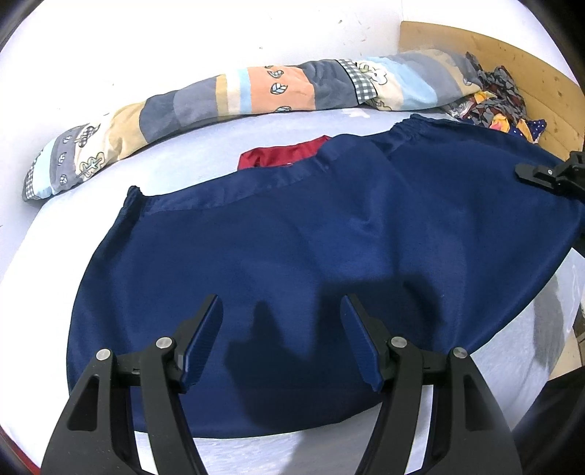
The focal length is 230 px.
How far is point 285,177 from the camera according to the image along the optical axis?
26.6 cm

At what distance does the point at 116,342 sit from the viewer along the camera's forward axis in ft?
0.485

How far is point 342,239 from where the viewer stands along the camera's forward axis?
0.621ft

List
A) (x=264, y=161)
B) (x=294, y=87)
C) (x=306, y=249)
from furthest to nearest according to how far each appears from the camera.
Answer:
(x=294, y=87) → (x=264, y=161) → (x=306, y=249)

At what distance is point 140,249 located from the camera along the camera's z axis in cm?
21.9

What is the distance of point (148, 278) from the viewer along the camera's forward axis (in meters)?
0.197

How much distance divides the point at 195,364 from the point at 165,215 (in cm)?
22.8

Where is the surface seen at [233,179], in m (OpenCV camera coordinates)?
(-0.062, -0.078, 0.279)

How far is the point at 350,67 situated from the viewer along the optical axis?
1.502ft

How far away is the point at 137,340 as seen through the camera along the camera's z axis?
0.513 feet

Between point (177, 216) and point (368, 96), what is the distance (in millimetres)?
549

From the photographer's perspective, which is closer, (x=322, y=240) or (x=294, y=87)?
(x=322, y=240)

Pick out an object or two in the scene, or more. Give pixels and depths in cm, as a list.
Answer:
- red cloth [285,155]: 31.2 cm
- bed [182,154]: 42.8 cm

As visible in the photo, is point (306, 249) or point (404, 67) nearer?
point (306, 249)

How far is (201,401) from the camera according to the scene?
4.55 inches

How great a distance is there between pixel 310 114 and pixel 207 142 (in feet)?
0.860

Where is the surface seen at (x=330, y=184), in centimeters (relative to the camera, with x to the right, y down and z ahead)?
(5.5, -6.2, 24.2)

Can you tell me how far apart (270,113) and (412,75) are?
476 millimetres
